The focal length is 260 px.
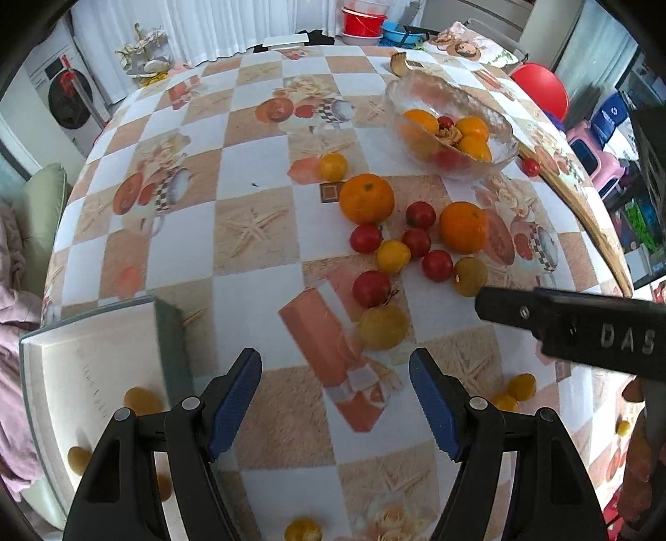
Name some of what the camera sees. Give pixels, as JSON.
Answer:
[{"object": "glass bowl", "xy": [495, 124]}, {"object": "white tray", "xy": [62, 374]}]

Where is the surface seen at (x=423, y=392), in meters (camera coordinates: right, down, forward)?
(0.035, 0.044, 0.093)

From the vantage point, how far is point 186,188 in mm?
186

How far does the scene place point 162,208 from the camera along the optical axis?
0.591 feet

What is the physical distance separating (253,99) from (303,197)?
168 millimetres

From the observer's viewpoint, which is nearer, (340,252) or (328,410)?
(328,410)

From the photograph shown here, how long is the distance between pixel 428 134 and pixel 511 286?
13.1 centimetres

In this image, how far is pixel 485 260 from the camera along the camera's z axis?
17.5 cm

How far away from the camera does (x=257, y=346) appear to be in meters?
0.151

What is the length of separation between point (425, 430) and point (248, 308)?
0.139 metres

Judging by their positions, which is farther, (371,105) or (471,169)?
(371,105)

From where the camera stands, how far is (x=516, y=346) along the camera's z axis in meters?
0.155

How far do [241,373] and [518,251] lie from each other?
0.222 metres

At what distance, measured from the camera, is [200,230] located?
174 mm

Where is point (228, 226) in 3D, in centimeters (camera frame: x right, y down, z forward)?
(-7.9, -4.3, 17.6)

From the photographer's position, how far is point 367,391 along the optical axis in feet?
0.475

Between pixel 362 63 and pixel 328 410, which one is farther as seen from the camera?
pixel 362 63

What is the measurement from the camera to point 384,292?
0.482 feet
